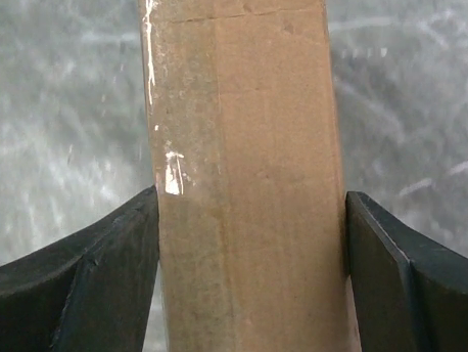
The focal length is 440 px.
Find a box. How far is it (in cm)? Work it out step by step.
Location: (238, 78)
Edges: (153, 162), (339, 145)
Size in the image = sqrt((339 - 153)^2 + (162 - 145)^2) = 187 px
Actual size: about 5.9 cm
Distance from the camera = focal length * actual size / size in the image = 440 * 5.9 / 187 = 13.9 cm
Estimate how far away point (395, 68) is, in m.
0.33
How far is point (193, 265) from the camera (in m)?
0.14
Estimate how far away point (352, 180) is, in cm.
32.5
